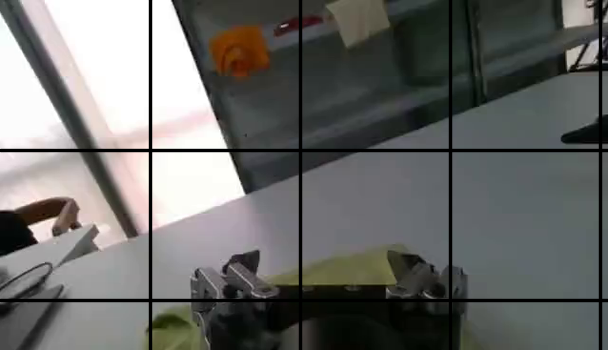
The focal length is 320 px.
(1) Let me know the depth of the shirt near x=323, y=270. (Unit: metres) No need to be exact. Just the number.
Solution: 0.3
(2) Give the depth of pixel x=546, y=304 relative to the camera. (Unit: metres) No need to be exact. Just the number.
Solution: 0.2
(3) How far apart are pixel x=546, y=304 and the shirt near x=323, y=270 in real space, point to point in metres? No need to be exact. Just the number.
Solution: 0.2
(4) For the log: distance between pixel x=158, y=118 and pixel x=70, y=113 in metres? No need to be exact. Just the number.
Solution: 0.4
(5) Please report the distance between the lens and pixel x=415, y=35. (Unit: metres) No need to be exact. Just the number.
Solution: 1.5
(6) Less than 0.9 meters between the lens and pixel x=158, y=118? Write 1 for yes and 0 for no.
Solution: 0
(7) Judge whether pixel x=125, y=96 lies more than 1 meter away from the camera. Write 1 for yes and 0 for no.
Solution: 1
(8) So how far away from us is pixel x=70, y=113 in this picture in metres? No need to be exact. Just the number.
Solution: 1.5
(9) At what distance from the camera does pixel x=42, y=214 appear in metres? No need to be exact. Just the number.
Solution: 1.5
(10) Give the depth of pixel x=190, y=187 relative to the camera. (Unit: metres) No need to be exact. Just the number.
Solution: 1.7
